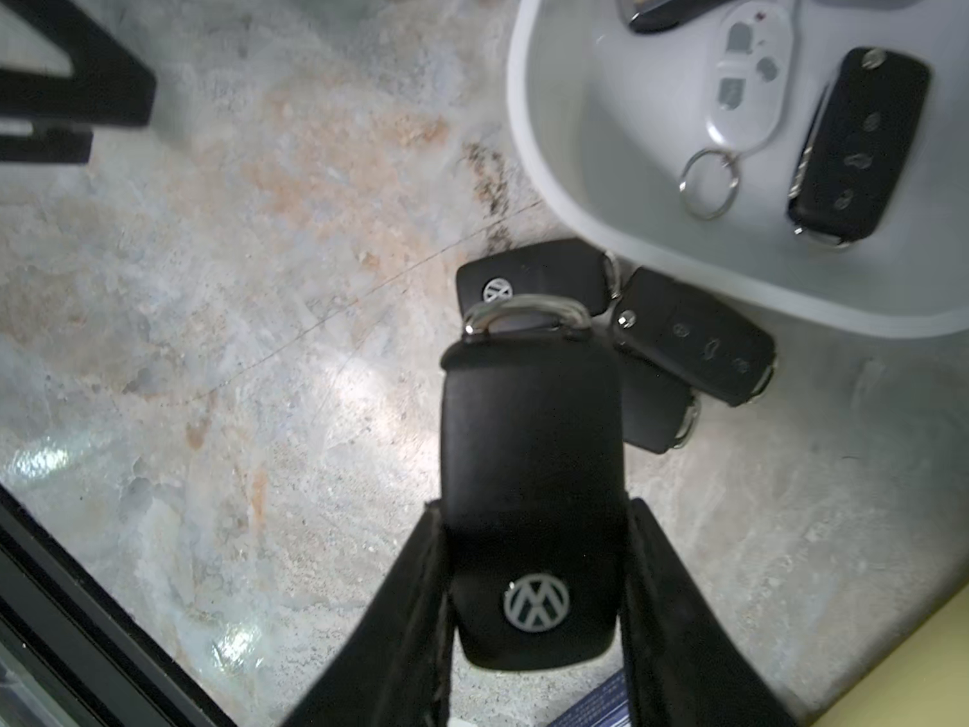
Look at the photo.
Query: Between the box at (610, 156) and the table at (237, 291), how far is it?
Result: My estimate is 18.7cm.
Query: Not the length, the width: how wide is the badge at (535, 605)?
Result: It's about 1.2cm across.
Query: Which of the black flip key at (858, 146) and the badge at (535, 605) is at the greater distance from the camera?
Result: It's the black flip key.
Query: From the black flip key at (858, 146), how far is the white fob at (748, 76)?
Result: Roughly 5.0cm in a straight line.
